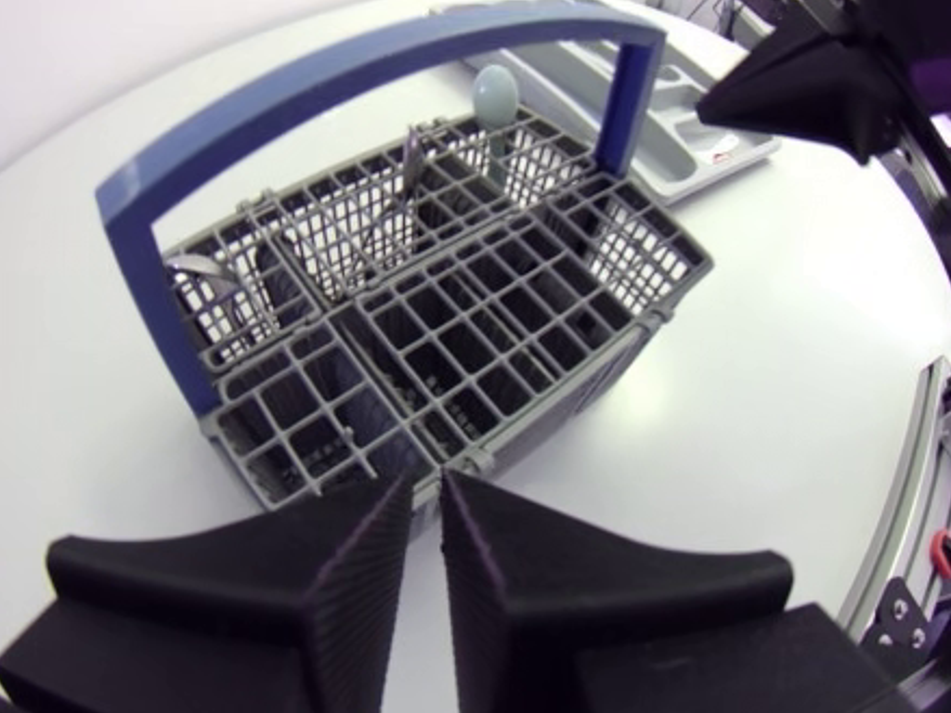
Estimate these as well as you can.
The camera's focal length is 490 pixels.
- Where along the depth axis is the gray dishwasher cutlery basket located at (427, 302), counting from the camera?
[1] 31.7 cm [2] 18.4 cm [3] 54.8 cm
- [2]
